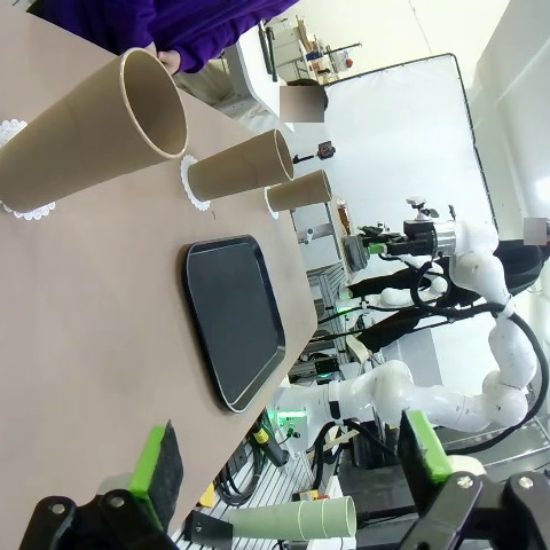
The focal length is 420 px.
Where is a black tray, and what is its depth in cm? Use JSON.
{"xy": [229, 295], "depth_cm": 69.0}
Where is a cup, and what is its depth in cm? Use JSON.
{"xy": [118, 125], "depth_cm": 22.6}
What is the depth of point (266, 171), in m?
0.616
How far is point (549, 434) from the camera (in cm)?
331.9
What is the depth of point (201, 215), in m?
0.661
